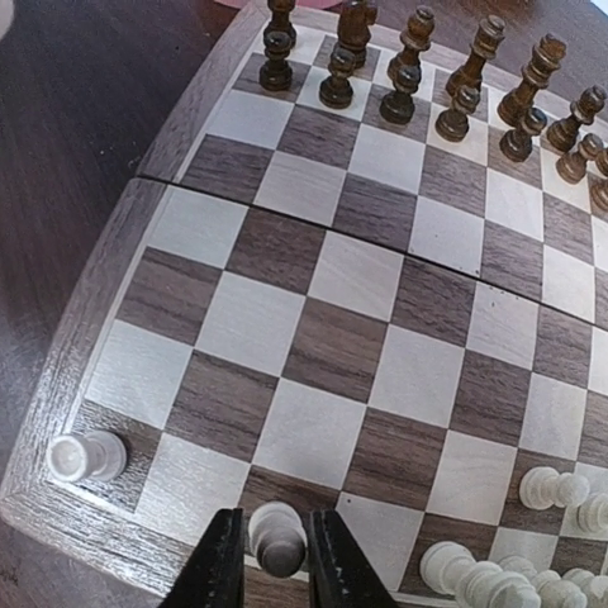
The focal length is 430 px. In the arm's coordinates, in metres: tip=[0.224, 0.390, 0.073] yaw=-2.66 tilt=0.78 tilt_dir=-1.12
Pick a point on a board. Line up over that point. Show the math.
Board: pixel (352, 313)
Going straight down, the gripper lands at: (276, 530)
Error right in the picture ~ 0.029 m
Error up in the picture ~ 0.066 m
Picture right, in the arm's axes = (cos(yaw), sin(yaw)) = (cos(-2.66), sin(-2.66)) = (-0.886, -0.463)
Picture up, in the arm's axes = (-sin(yaw), cos(yaw)) = (0.463, -0.886)
Move = error right * picture right + error up * picture up = 0.029 * (-0.886, -0.463) + 0.066 * (0.463, -0.886) = (0.005, -0.072) m
New position = tip + move = (0.224, 0.390) + (0.005, -0.072) = (0.229, 0.318) m
Distance to move = sqrt(0.005**2 + (-0.072)**2) = 0.072 m
Lined up before the move (within 0.02 m)? 0.072 >= 0.02, so no
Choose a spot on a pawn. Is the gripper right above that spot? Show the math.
Pawn: pixel (571, 167)
Going straight down, the gripper lands at: (276, 530)
Error right in the picture ~ 0.148 m
Error up in the picture ~ 0.136 m
Picture right, in the arm's axes = (cos(yaw), sin(yaw)) = (cos(-2.66), sin(-2.66)) = (-0.886, -0.463)
Picture up, in the arm's axes = (-sin(yaw), cos(yaw)) = (0.463, -0.886)
Move = error right * picture right + error up * picture up = 0.148 * (-0.886, -0.463) + 0.136 * (0.463, -0.886) = (-0.068, -0.189) m
New position = tip + move = (0.224, 0.390) + (-0.068, -0.189) = (0.156, 0.201) m
Distance to move = sqrt((-0.068)**2 + (-0.189)**2) = 0.201 m
Lined up (within 0.02 m)? 0.201 >= 0.02, so no
